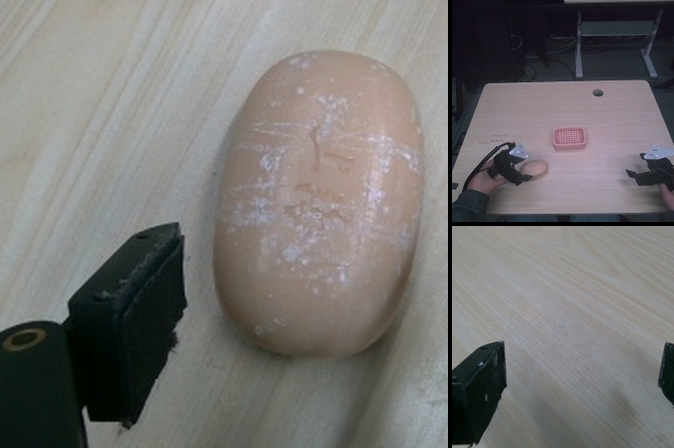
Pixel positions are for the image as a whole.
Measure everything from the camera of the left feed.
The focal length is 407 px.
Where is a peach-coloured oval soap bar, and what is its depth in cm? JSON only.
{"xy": [321, 197], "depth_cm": 10.9}
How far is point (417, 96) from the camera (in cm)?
14.3
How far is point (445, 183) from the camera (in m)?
0.136
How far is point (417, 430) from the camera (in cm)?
12.3
